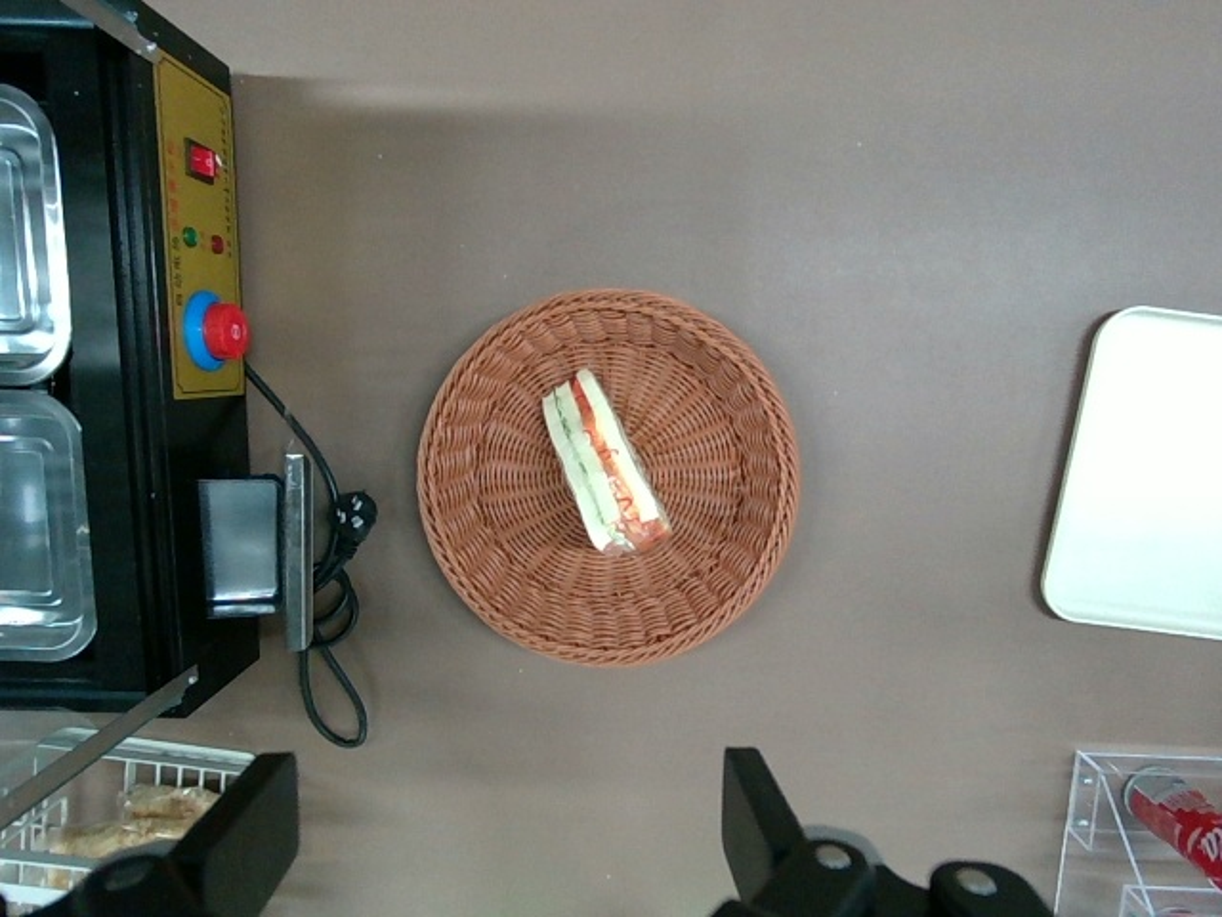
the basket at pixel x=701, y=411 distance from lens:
598 mm
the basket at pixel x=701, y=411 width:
290 mm
